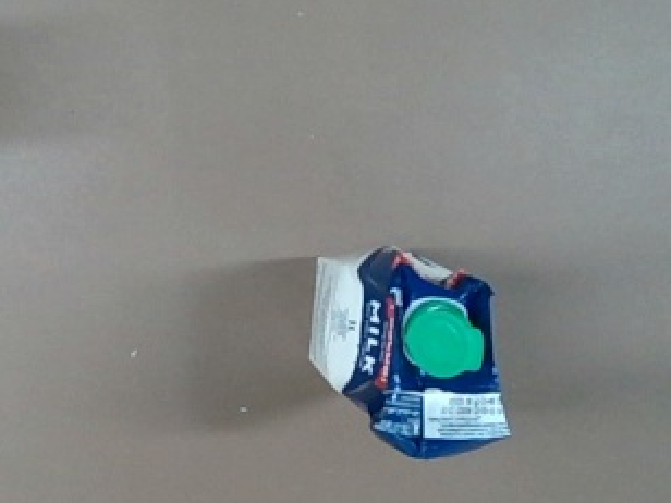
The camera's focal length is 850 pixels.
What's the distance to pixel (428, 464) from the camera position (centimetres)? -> 59.4 centimeters.
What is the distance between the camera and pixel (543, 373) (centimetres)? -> 60.1 centimeters.
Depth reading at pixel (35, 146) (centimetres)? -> 54.0 centimeters.
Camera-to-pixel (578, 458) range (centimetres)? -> 60.9 centimeters.
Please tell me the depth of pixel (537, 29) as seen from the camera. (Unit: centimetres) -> 58.4 centimeters.
